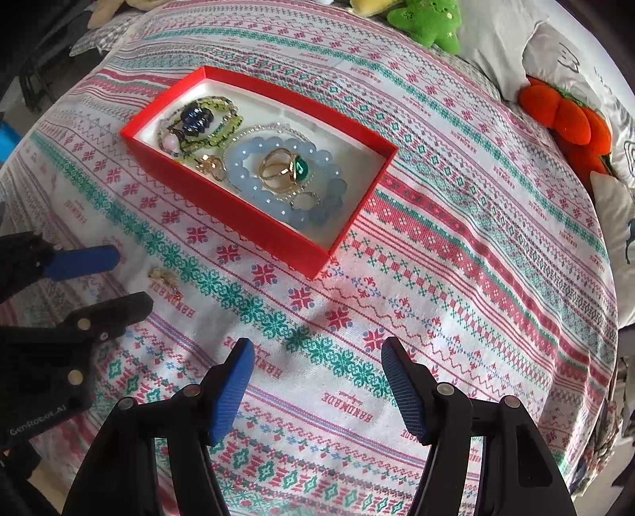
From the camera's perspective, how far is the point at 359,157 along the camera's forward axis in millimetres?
144

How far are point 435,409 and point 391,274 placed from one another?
0.384 feet

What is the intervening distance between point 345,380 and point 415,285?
85mm

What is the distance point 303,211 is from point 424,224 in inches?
4.37

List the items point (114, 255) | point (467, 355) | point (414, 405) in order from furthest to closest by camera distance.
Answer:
point (467, 355) → point (114, 255) → point (414, 405)

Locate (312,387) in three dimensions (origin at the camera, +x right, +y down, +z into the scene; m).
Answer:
(-0.004, 0.068, 0.143)

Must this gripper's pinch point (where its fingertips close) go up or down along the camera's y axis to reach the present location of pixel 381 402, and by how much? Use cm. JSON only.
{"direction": "down", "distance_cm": 4.9}

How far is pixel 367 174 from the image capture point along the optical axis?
142 mm

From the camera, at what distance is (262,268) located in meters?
0.156

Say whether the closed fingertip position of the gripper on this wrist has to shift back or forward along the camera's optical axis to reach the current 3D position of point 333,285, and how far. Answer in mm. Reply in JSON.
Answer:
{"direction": "forward", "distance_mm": 37}

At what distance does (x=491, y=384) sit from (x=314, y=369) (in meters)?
0.168

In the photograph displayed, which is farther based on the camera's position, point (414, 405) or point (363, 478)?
point (363, 478)

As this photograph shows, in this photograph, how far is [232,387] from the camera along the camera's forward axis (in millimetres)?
84

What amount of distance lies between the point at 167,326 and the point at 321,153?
5.92 inches

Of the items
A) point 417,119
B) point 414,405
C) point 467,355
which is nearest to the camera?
point 414,405

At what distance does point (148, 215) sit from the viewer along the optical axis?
0.148m

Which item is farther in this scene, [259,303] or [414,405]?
[259,303]

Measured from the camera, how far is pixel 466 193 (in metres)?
0.205

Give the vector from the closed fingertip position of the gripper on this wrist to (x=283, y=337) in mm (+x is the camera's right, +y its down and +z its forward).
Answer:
(-23, 0, 21)

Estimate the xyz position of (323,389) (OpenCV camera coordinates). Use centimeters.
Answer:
(0.3, 7.0, 14.4)

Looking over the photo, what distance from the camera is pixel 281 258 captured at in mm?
156

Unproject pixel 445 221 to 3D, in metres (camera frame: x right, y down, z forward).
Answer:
(0.109, -0.050, 0.188)

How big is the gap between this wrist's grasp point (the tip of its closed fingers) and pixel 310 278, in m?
0.050

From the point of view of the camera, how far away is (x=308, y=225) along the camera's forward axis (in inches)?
5.17

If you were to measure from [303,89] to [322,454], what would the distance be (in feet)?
1.006

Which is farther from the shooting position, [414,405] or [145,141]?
[145,141]

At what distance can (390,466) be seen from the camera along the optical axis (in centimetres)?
14.1
